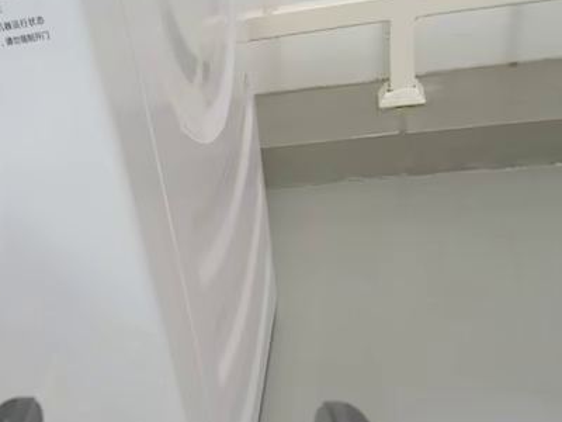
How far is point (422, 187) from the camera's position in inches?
43.23

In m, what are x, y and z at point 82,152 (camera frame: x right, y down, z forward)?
(-0.093, -0.028, 0.324)

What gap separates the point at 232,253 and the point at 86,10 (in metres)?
0.32

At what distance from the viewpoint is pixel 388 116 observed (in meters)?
1.16

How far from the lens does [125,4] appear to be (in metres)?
0.34

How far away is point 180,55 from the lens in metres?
0.44

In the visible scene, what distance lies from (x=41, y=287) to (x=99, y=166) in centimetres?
8.5

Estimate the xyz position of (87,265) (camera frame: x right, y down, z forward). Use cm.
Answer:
(-10.1, 2.8, 35.4)

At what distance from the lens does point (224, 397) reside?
0.52 m

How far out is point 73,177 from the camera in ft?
1.08

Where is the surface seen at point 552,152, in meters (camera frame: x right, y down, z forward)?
(0.389, -0.078, 1.103)

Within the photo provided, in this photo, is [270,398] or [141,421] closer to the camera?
[141,421]

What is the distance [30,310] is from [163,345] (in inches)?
3.09

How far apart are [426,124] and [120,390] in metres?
0.82

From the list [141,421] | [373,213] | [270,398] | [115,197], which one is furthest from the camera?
[373,213]

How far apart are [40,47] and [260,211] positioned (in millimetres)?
463

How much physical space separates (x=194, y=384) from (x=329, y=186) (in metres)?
0.74

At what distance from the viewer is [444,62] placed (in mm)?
1309

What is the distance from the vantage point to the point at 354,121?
116.0 cm

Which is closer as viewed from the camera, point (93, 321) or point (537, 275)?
point (93, 321)

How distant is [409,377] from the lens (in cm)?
73.3

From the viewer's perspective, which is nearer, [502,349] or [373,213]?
[502,349]

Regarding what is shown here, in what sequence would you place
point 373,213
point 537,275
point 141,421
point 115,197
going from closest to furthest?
point 115,197 → point 141,421 → point 537,275 → point 373,213
